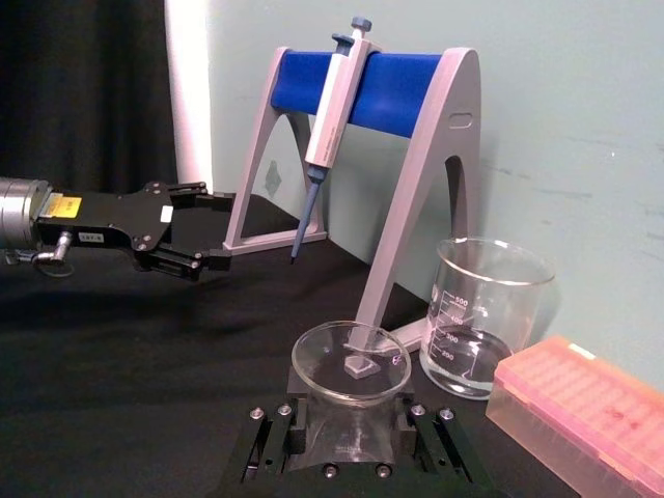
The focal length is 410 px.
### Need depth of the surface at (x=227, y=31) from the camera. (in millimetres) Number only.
871

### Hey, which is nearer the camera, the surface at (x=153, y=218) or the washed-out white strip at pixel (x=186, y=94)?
surface at (x=153, y=218)

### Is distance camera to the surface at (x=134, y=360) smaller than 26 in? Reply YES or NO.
YES

